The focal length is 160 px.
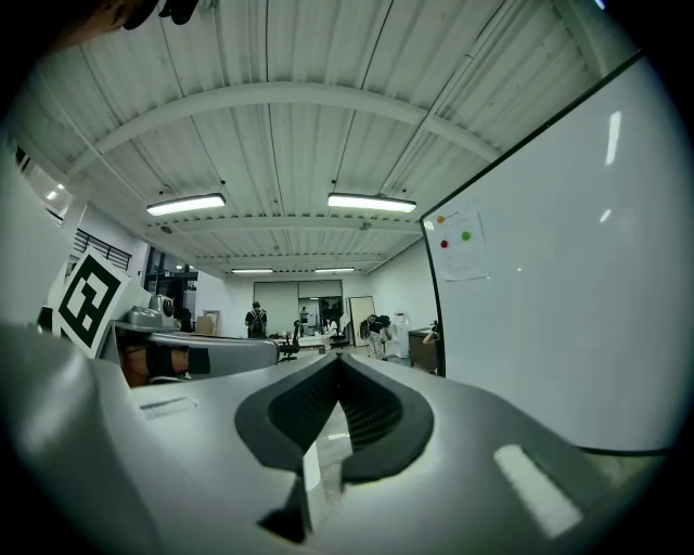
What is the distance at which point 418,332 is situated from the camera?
9.847 ft

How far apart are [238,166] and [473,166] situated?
2.96 metres

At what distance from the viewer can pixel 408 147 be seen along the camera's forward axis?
1.24 m

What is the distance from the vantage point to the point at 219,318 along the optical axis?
4.75 meters

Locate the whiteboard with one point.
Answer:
(564, 315)

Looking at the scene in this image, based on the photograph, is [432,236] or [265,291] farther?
[265,291]

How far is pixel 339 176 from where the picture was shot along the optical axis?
1.86 m

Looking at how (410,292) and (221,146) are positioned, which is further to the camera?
(410,292)

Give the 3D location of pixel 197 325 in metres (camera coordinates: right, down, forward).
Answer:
(-5.204, 1.794, 4.499)

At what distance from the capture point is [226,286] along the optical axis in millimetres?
4886

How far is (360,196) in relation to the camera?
6.026ft

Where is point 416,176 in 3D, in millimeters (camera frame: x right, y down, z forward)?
(958, -1326, 1899)

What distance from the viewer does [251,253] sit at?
12.741ft

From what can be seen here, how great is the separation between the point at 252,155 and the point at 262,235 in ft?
6.41

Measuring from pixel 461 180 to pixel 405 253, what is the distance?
242.2 cm

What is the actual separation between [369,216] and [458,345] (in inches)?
105.27

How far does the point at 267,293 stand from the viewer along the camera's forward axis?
5012 mm

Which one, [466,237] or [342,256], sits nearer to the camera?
[466,237]
